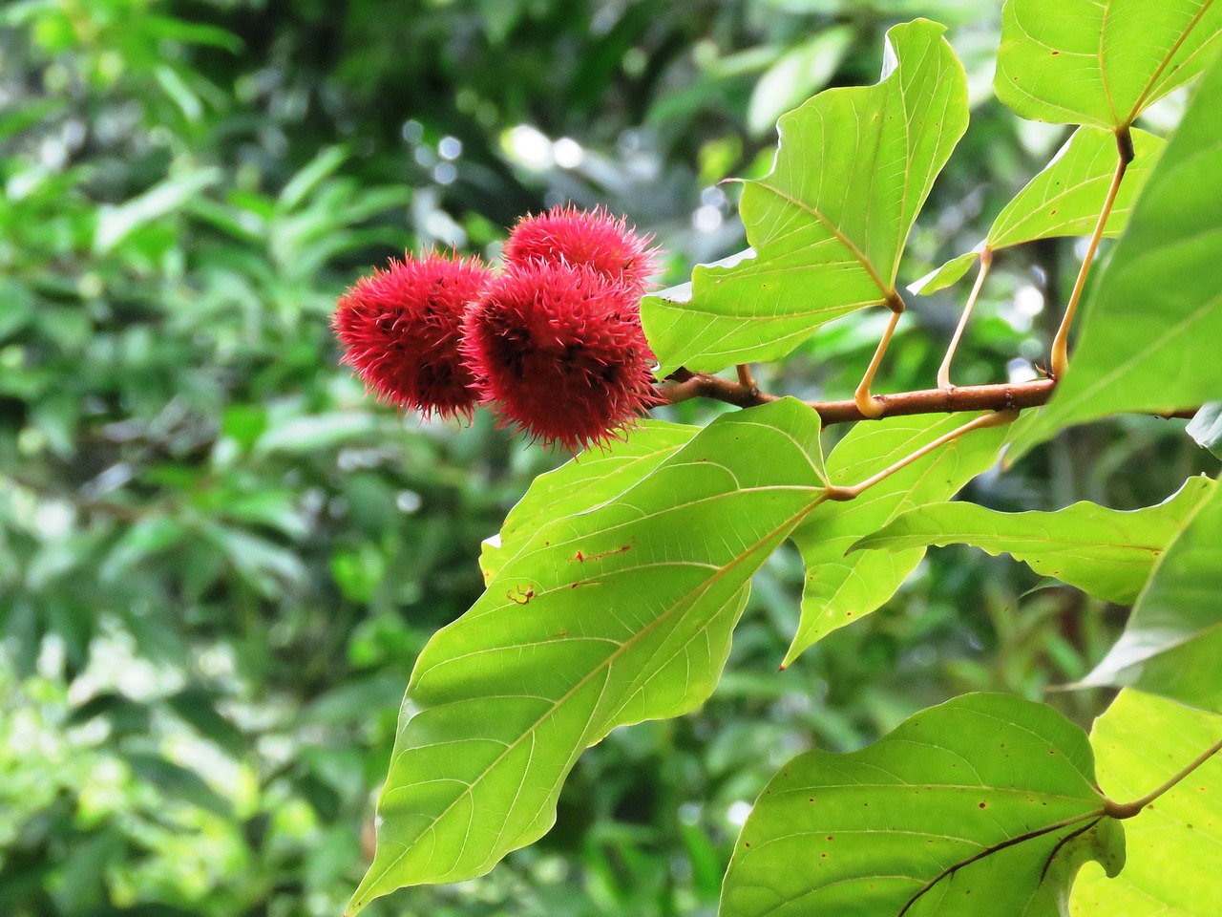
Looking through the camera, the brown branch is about three hundred fifty-four millimetres away.
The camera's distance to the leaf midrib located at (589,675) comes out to three hundred sixty-two millimetres.
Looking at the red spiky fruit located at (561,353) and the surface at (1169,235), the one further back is the red spiky fruit located at (561,353).
